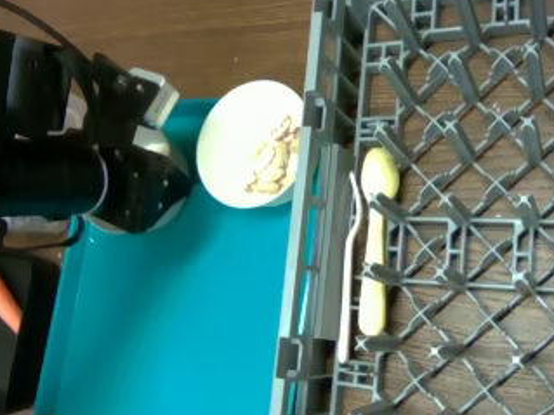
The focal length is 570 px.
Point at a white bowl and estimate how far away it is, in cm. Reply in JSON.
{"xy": [256, 106], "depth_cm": 56.0}
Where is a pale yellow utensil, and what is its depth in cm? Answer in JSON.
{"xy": [379, 167], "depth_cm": 46.6}
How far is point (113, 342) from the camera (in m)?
0.586
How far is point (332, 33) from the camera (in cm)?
45.7
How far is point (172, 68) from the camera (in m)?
0.630
